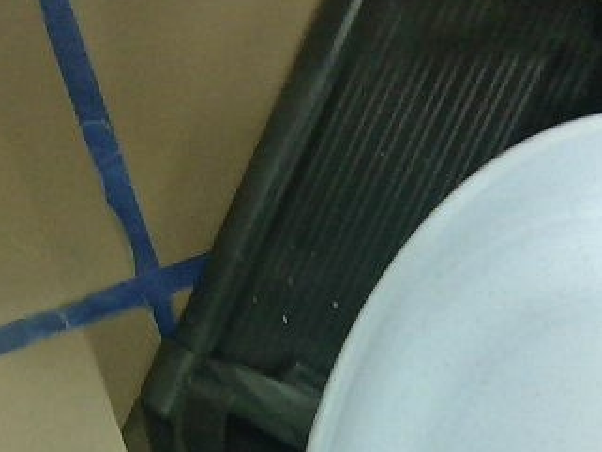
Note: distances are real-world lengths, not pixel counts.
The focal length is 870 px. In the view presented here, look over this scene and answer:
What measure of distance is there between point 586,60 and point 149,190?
159mm

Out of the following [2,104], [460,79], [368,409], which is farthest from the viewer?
[460,79]

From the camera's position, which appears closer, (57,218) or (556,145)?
(556,145)

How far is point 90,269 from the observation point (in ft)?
0.96

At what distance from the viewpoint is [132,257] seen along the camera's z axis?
11.74 inches

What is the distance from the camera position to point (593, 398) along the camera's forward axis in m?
0.19

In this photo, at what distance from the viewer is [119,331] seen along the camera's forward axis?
299mm

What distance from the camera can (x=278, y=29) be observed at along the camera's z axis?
12.07 inches

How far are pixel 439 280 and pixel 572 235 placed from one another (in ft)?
0.10

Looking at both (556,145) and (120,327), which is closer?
(556,145)

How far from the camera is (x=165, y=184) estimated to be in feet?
0.98

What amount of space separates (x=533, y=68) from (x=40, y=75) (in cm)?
16.8

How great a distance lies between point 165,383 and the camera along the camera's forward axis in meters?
0.29

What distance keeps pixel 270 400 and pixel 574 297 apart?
12.7 centimetres

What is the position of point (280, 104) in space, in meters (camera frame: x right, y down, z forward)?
(-0.007, -0.041, 0.297)

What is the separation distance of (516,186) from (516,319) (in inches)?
1.15

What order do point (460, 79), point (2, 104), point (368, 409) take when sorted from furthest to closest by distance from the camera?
1. point (460, 79)
2. point (2, 104)
3. point (368, 409)

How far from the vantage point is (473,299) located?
18.0cm

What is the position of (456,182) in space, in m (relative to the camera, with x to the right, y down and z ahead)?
(0.054, -0.015, 0.310)

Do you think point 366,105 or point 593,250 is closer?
point 593,250

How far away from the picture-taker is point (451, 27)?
30.3 cm

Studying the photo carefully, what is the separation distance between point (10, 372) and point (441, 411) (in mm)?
169

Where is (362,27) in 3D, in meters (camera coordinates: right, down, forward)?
(0.020, -0.065, 0.293)
